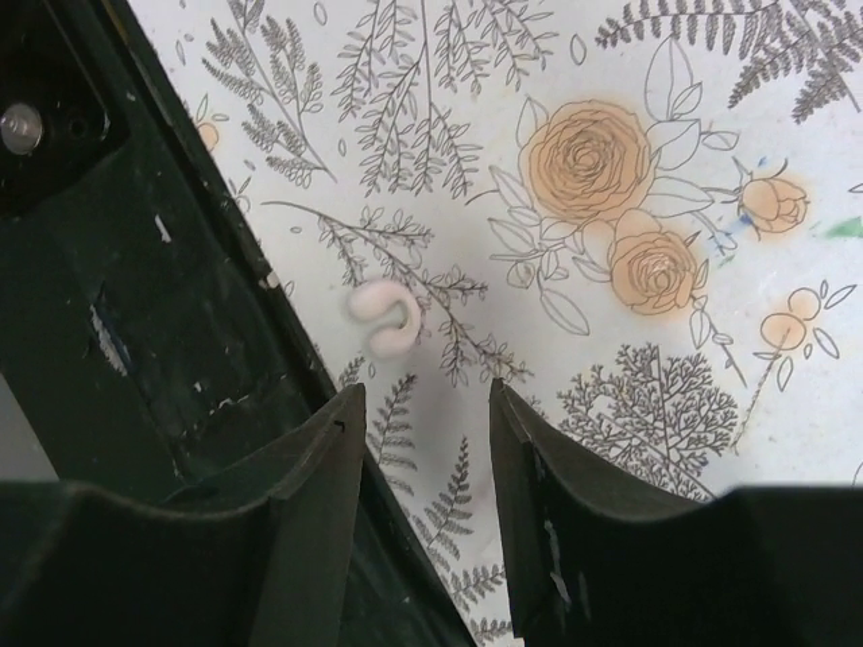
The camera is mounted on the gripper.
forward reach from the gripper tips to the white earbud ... 1.9 inches
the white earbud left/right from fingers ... left 0.8 inches
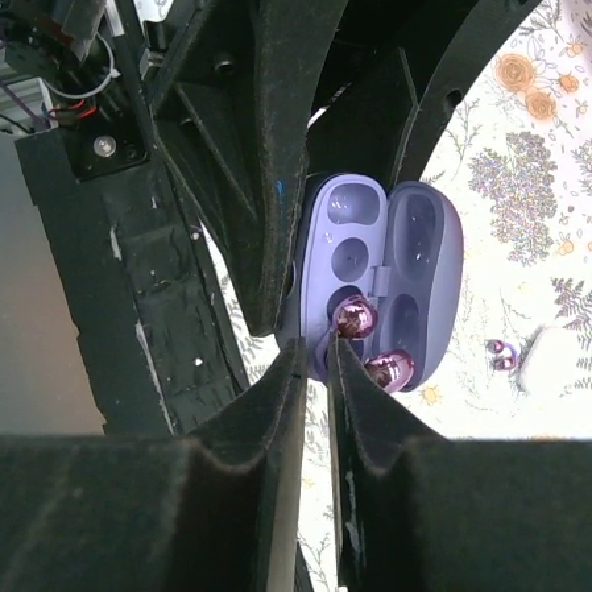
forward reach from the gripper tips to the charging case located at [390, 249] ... 1.0 inches
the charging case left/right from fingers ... right 0.9 inches
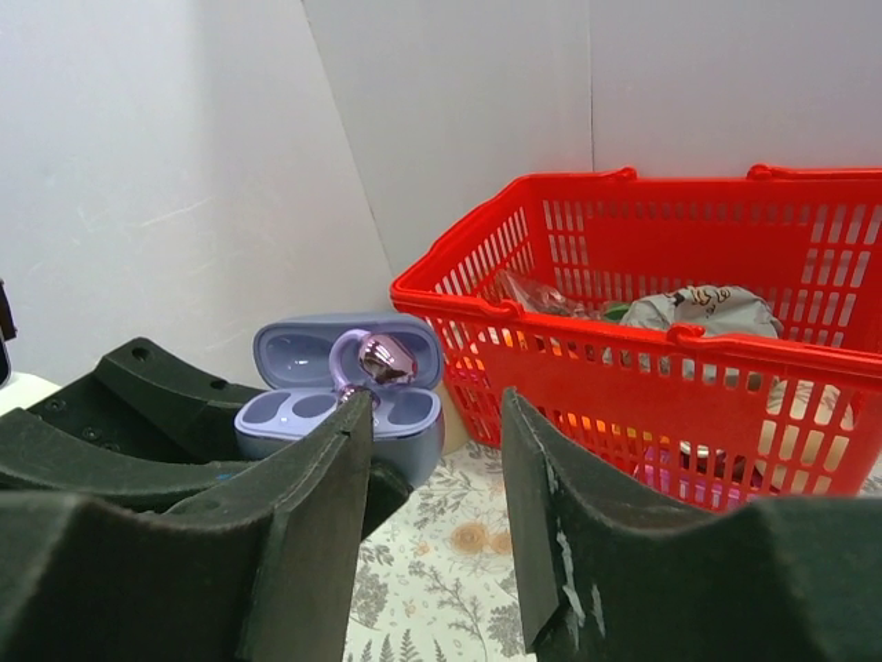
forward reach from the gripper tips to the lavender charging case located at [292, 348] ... 1.1 inches
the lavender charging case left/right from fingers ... left 1.9 inches
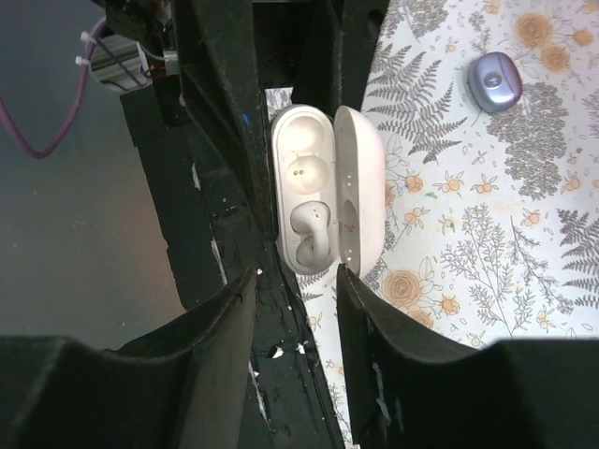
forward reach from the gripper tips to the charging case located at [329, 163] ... 1.1 inches
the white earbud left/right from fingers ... right 0.2 inches
